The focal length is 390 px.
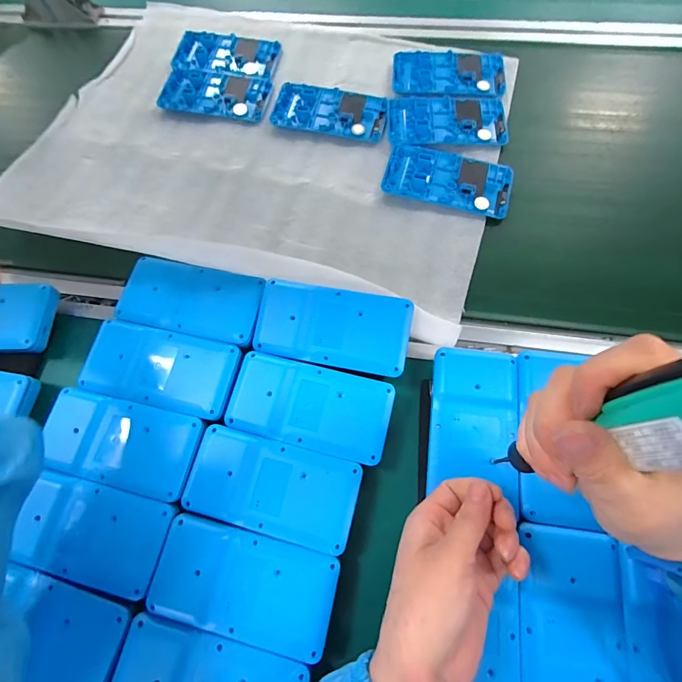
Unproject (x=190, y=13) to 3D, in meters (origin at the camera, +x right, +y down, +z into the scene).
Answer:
(-0.213, -0.466, 0.557)

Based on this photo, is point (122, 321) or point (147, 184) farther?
point (147, 184)

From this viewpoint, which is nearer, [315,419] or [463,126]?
[315,419]

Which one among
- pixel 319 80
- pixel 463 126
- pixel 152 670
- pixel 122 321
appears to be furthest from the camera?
pixel 319 80

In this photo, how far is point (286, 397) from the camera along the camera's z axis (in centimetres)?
33.7

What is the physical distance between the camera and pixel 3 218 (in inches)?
15.92

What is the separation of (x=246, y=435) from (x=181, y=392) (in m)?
0.07

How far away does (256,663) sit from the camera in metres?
0.28

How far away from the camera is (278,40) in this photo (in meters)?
0.53

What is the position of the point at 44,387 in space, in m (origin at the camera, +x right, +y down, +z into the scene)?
(-0.294, 0.046, 0.388)

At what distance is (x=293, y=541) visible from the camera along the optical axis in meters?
0.30

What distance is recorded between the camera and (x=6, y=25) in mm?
621

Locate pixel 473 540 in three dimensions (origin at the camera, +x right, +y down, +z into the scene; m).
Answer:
(0.080, 0.120, 0.237)

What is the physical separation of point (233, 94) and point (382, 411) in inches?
17.37

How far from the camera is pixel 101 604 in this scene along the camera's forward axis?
0.980ft

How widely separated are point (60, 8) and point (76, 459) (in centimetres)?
65.2

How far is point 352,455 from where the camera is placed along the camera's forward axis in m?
0.32

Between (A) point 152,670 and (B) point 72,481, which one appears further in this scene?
(B) point 72,481

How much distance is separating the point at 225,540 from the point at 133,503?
85 millimetres

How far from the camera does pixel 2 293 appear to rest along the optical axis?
391 mm

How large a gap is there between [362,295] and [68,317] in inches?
12.50

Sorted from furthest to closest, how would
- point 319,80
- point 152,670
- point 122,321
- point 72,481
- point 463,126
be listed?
point 319,80 → point 463,126 → point 122,321 → point 72,481 → point 152,670

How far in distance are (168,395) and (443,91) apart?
470 mm
